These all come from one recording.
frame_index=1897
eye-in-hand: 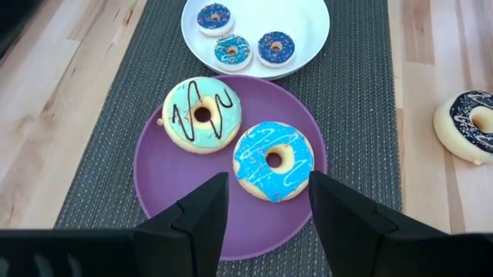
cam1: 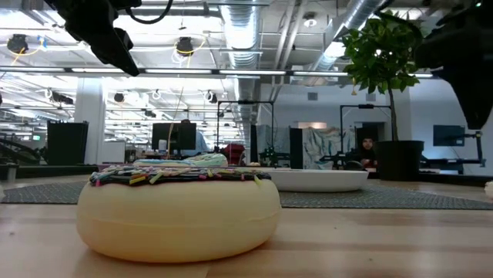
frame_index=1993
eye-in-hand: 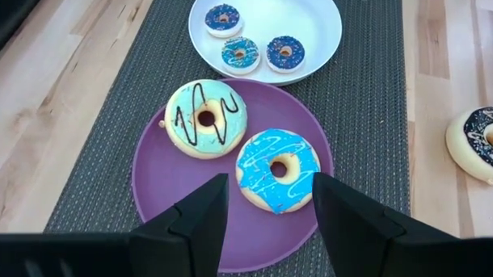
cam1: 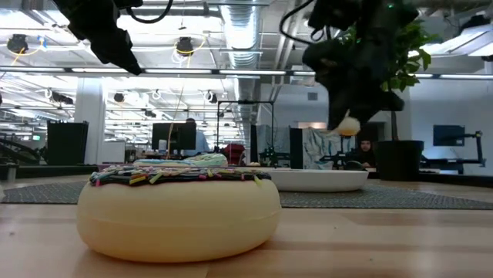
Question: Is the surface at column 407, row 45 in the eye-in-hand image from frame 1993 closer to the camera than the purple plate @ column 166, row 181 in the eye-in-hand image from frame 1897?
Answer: no

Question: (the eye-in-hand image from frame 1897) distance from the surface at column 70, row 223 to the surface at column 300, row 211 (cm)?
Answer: 23.7

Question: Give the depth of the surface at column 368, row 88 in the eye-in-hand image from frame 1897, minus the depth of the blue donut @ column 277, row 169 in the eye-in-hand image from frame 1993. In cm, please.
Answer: 5.5

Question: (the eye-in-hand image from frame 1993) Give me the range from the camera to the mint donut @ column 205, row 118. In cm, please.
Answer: 27.4

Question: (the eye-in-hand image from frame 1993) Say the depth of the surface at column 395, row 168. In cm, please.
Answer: 28.1

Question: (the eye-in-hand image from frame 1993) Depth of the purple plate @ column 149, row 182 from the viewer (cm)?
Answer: 26.0

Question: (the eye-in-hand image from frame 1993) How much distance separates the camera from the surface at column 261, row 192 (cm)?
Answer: 23.6

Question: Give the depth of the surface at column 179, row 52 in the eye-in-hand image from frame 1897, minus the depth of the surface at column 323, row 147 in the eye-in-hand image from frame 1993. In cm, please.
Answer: 7.5

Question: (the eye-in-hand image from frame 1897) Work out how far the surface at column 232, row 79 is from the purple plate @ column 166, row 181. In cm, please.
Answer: 13.5

